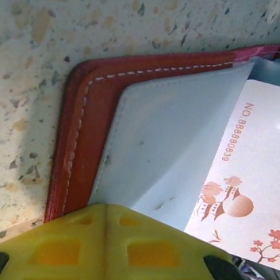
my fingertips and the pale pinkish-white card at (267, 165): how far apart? 2.7 inches.
